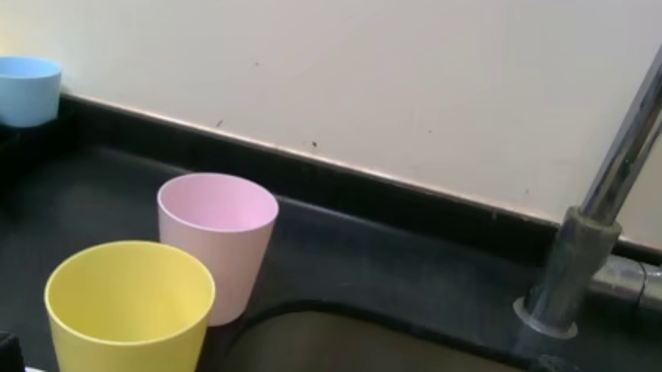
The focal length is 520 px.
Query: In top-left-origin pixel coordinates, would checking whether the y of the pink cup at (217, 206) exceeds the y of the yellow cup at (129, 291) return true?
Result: no
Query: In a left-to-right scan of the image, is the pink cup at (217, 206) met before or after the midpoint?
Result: before
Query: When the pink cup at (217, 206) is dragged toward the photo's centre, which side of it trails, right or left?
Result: left
